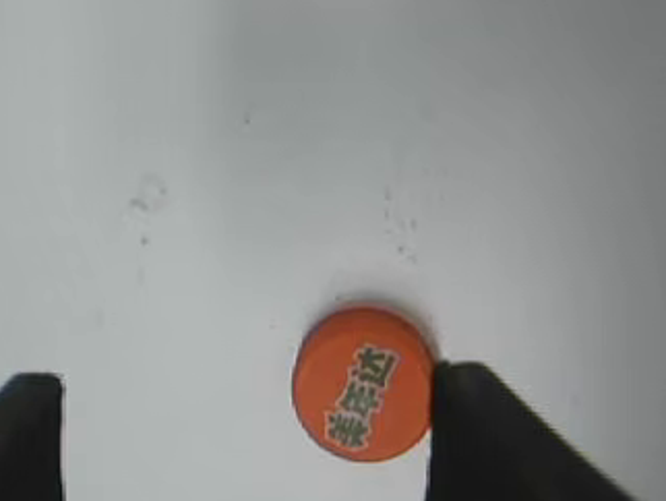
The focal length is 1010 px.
Estimate the distance from the camera to the point at (385, 321). Give it in inches. Roughly is fine. Return JSON.
Answer:
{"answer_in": 8}
How far into the scene is the small orange disc @ (365, 381), counting from the camera? Give it in inches. Roughly is fine. Return JSON.
Answer:
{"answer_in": 8}
Please estimate how far the small orange disc @ (365, 381) lies from the point at (298, 295). Give it in inches. Roughly is fine. Return JSON.
Answer:
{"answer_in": 1}
What's the depth to the point at (331, 52)? Give it in inches. Roughly is fine. Return JSON.
Answer:
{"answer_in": 8}
